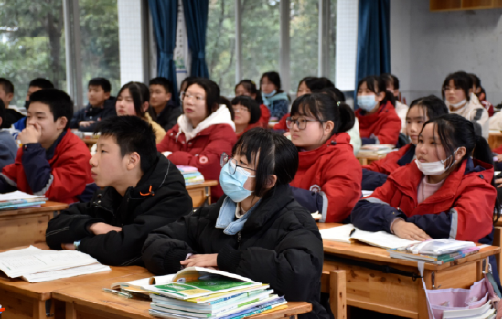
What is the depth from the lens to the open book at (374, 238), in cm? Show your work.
Edge pixels: (321, 229), (416, 243)
Real span parallel to the image plane ≈ 37.1 cm
Apparent span = √((416 − 321)² + (243 − 229)²) = 96 px
Focal length ≈ 620 px
Distance from the camera = focal length × real span / apparent span = 620 × 37.1 / 96 = 239.6 cm
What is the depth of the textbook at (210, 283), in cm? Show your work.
Edge pixels: (143, 287), (262, 284)
Real span parallel to the image plane ≈ 29.5 cm
Apparent span = √((262 − 143)² + (287 − 284)²) = 119 px
Distance from the camera = focal length × real span / apparent span = 620 × 29.5 / 119 = 153.7 cm
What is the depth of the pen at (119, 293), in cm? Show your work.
Edge pixels: (103, 290), (132, 295)
Real span parallel to the image plane ≈ 8.1 cm
Apparent span = √((132 − 103)² + (295 − 290)²) = 29 px
Distance from the camera = focal length × real span / apparent span = 620 × 8.1 / 29 = 173.2 cm
